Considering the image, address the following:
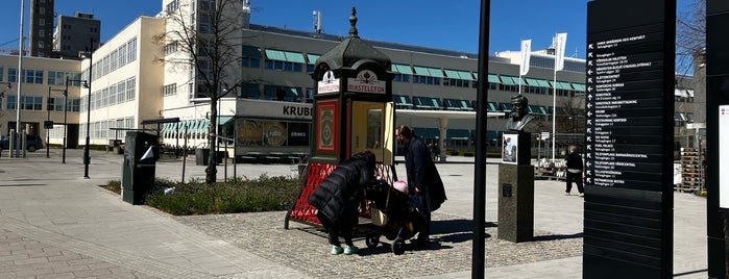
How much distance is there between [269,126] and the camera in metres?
39.9

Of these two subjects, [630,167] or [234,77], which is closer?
[630,167]

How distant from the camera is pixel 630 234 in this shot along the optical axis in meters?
4.80

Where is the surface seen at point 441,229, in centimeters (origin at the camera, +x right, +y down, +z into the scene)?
(136, 159, 1042)

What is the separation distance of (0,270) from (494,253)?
19.8 feet

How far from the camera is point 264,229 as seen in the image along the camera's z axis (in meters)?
9.85

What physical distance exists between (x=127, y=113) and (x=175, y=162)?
25934 millimetres

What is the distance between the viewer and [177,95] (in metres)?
52.9

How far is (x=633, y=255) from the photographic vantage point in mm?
4805

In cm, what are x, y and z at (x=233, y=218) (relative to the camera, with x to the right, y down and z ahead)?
(-250, 150, 1126)

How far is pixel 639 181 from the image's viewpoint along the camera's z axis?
4.68 meters

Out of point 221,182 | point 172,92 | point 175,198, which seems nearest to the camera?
point 175,198

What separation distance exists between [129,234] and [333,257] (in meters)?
3.58

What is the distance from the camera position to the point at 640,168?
468 cm

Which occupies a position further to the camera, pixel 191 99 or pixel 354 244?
pixel 191 99

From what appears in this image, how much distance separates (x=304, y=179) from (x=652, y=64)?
6155mm

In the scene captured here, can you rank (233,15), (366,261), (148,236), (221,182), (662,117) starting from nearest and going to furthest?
(662,117) → (366,261) → (148,236) → (221,182) → (233,15)

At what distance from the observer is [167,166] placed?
106 feet

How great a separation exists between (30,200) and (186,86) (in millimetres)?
38330

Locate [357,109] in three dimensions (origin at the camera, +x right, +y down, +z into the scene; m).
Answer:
(-0.12, -0.49, 9.73)

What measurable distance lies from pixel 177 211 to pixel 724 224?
380 inches

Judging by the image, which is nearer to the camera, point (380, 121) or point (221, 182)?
point (380, 121)

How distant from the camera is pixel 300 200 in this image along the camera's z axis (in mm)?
9961
